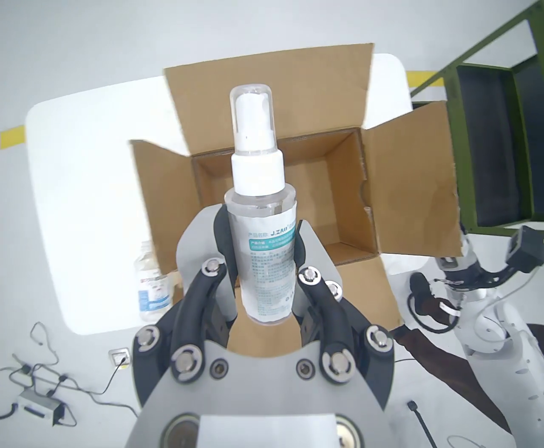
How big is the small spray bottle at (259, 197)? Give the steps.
True size ≈ 13.6 cm
Opposite edges: (240, 85), (281, 320)
Apparent size = √((281 - 240)² + (320 - 85)²) = 239 px
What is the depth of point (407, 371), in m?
1.361
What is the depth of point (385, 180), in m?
0.342
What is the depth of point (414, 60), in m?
1.180
